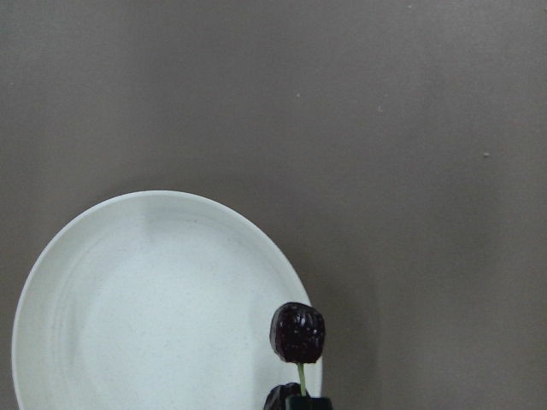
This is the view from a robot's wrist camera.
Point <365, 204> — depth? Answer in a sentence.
Looking through the camera, point <365, 204> is about 24.7 cm away.
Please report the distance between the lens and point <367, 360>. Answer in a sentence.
In this image, the depth of point <367, 360> is roughly 23.9 cm.
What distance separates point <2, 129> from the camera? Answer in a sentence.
Point <2, 129> sits 30.9 cm from the camera.
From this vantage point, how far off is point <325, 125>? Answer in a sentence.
Measured from the camera, point <325, 125> is 25.6 cm away.
